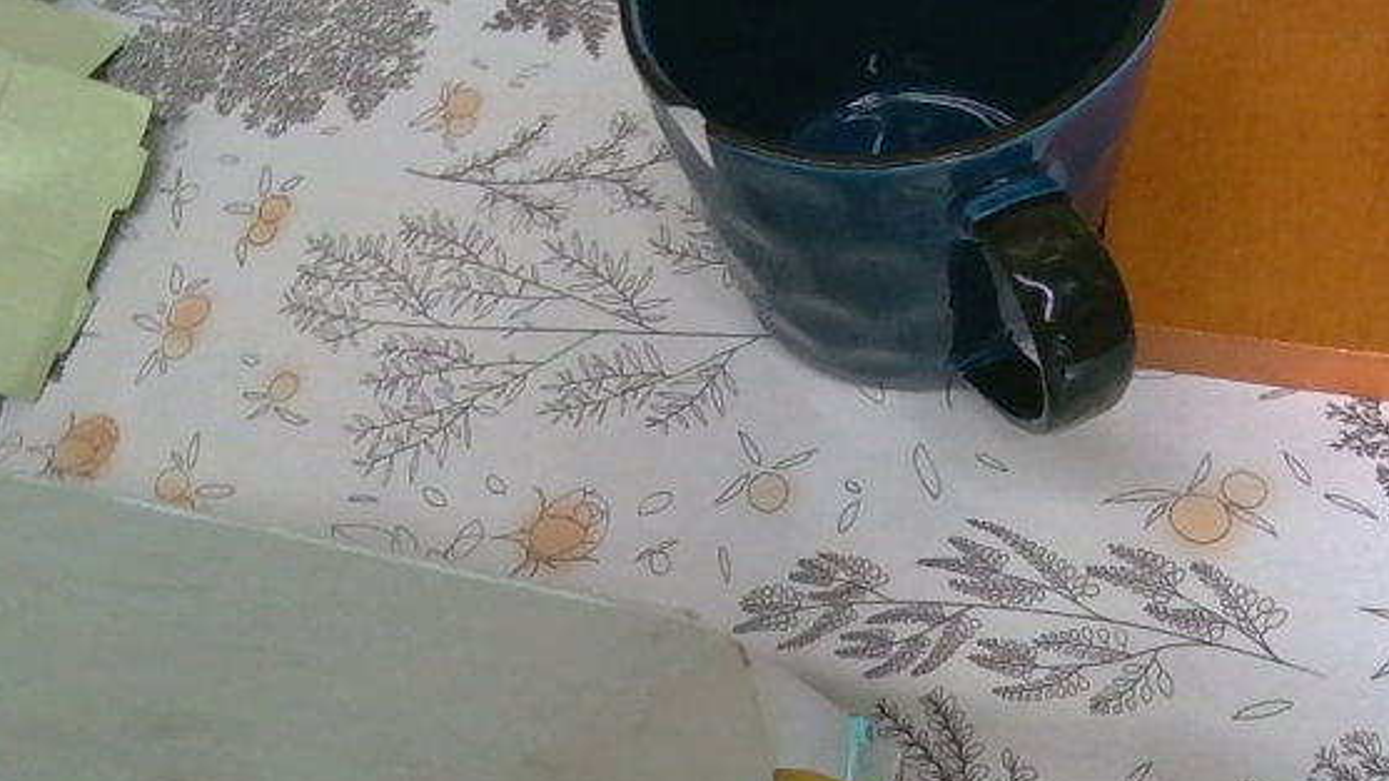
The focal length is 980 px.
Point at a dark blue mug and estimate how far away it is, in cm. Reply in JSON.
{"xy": [889, 51], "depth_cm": 22.1}
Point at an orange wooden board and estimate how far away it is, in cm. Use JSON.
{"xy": [1320, 225], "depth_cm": 19.7}
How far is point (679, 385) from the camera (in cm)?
23.1
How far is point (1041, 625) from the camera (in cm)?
19.6
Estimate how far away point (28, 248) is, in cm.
27.1
